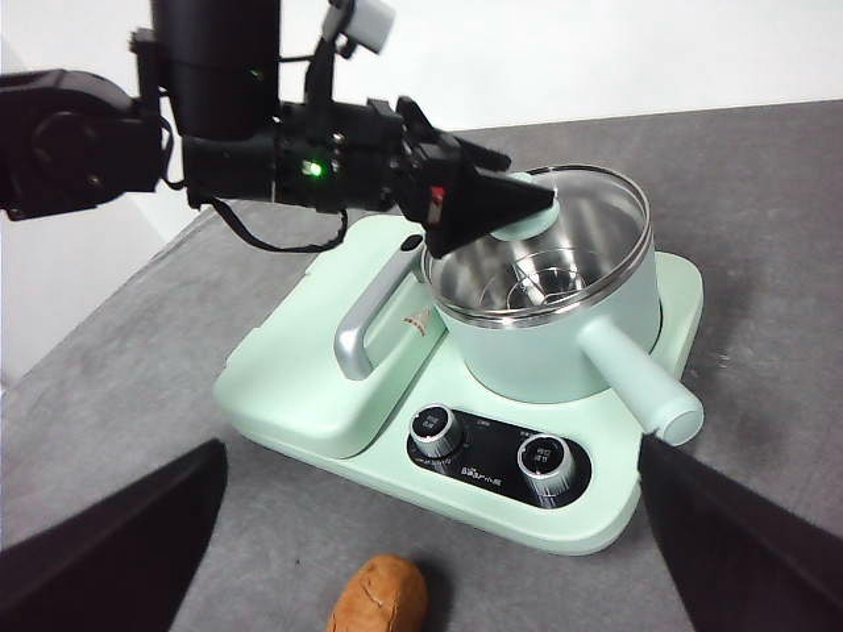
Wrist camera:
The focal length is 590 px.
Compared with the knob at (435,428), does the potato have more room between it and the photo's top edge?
yes
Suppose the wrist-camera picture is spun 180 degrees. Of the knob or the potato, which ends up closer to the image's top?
the potato
